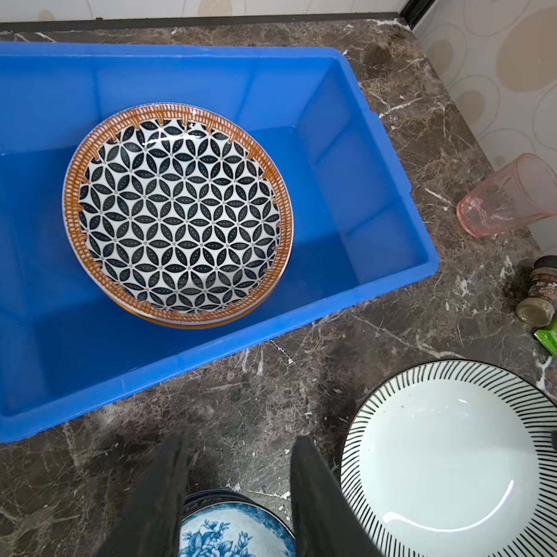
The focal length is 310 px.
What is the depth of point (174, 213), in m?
0.30
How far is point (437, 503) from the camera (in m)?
0.29
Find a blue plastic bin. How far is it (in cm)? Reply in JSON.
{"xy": [56, 352], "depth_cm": 25.7}
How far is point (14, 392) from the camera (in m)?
0.19
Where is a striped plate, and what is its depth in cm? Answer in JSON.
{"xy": [459, 482], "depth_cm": 29.0}
